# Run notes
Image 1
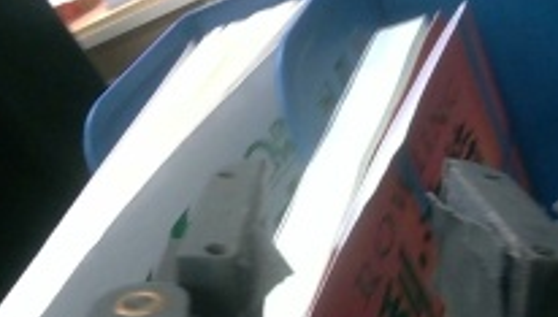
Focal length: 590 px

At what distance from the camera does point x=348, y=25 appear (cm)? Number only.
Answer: 19.8
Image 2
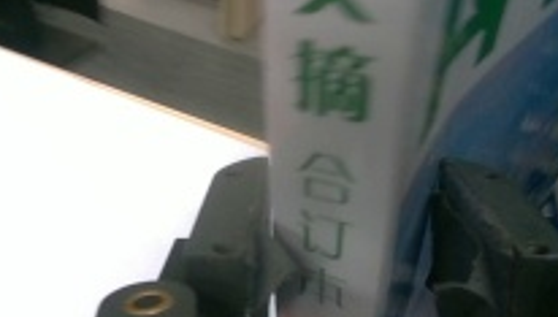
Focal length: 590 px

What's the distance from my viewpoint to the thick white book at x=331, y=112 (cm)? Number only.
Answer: 7.0
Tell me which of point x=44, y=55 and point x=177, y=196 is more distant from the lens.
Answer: point x=44, y=55
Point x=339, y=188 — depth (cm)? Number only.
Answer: 7.6
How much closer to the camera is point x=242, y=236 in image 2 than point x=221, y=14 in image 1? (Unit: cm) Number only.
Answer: 16.9
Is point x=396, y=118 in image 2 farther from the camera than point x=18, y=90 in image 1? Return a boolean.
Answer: false
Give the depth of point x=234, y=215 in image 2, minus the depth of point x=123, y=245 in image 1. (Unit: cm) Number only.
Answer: -6.8
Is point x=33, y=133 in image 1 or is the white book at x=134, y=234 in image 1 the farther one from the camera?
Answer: point x=33, y=133 in image 1
